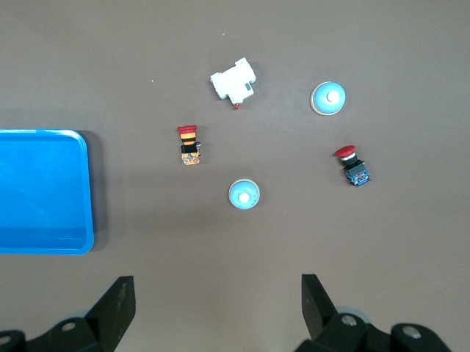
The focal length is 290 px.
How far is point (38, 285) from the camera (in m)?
0.644
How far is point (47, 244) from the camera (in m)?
0.611
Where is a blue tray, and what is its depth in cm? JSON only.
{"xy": [45, 176], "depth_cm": 60.0}
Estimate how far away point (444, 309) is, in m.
0.621
